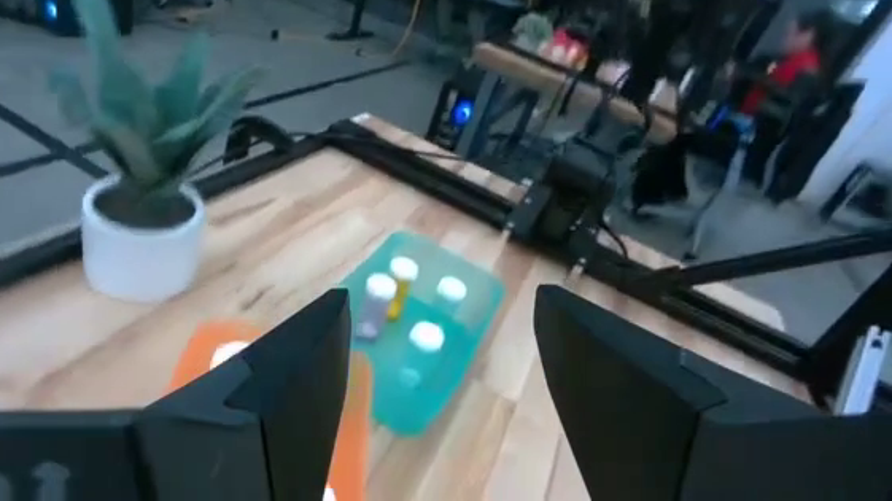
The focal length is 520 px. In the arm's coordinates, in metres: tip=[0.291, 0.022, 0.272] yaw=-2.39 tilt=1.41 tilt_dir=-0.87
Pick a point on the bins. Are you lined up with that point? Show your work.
Bins: pixel (434, 390)
Spot straight below the gripper: below the image
Error right in the image ≈ 0.116 m
Error up in the image ≈ 0.249 m
Image right, in the arm's axes = (cos(yaw), sin(yaw)) = (cos(-2.39), sin(-2.39)) = (-0.731, -0.683)
Image up, in the arm's axes = (-sin(yaw), cos(yaw)) = (0.683, -0.731)
Move = error right * image right + error up * image up = 0.116 * (-0.731, -0.683) + 0.249 * (0.683, -0.731) = (0.085, -0.261) m
New position = tip + move = (0.291, 0.022) + (0.085, -0.261) = (0.376, -0.239) m
Length of the move = sqrt(0.085^2 + (-0.261)^2) = 0.274 m
Lined up (within 0.02 m)? 0.274 >= 0.02, so no
